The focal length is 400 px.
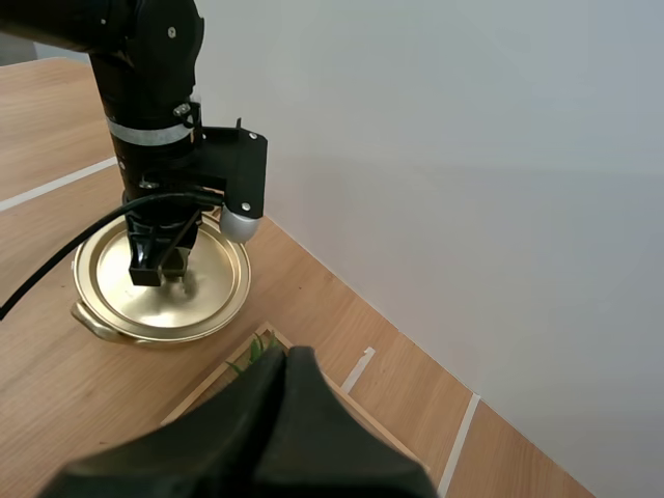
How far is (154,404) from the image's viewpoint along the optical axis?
41.1cm

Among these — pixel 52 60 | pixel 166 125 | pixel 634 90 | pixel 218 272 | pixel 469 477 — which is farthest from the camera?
pixel 52 60

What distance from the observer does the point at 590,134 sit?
33.8 cm

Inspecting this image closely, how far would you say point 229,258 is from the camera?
46.8 centimetres

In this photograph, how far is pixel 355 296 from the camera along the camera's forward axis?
1.961 ft

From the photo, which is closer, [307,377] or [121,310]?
[307,377]

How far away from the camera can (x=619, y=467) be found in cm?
50.8

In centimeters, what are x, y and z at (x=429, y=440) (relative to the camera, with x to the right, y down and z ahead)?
(12.0, 23.8, 50.8)

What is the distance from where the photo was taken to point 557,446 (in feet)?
1.791

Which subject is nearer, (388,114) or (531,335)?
(388,114)

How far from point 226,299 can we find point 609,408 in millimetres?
462

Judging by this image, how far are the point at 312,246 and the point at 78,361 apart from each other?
32.3cm

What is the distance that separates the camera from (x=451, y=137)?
402 millimetres

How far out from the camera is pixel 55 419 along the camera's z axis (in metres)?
0.371

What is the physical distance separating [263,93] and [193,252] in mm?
216

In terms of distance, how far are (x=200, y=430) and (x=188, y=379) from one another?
16.28 inches

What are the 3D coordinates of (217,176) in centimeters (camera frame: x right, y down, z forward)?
(-9.3, -6.0, 31.7)

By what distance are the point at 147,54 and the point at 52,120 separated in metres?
0.437

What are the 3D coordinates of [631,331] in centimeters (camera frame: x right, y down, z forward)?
(30.4, 8.0, 40.8)

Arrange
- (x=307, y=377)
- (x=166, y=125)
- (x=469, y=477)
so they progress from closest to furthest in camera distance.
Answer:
(x=307, y=377) → (x=166, y=125) → (x=469, y=477)

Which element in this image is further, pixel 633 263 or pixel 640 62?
pixel 633 263

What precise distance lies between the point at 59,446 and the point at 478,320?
0.463m

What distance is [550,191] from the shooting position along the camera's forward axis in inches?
14.93
